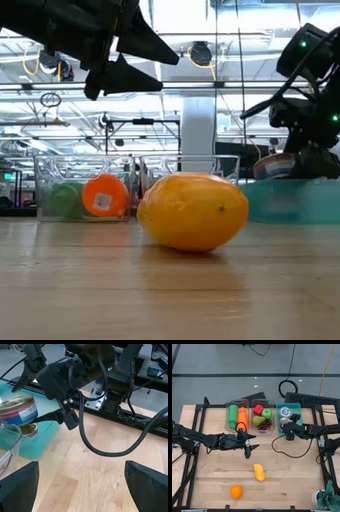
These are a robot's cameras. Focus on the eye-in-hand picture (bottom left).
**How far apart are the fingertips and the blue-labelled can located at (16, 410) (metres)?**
Distance from the fingertips to the blue-labelled can located at (16, 410): 0.259 metres.

